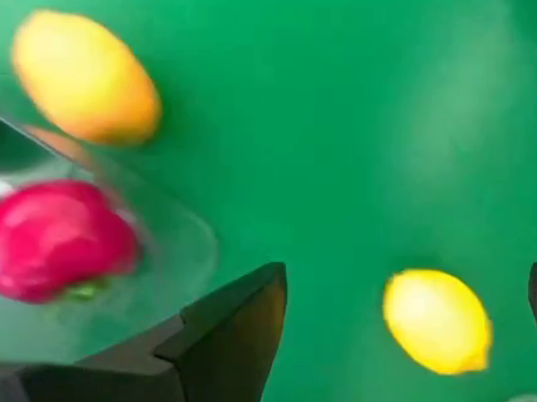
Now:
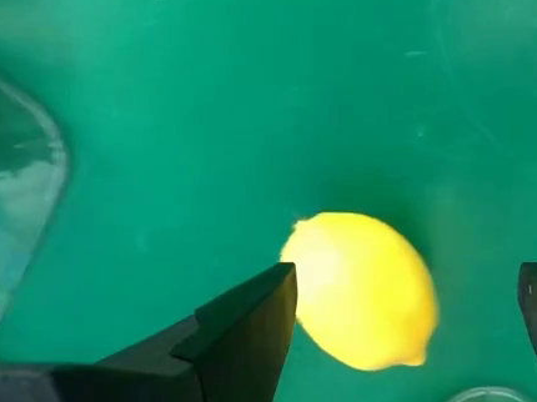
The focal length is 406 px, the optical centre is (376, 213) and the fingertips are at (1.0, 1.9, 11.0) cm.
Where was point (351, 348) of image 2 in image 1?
[436, 360]
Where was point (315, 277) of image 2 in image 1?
[409, 311]
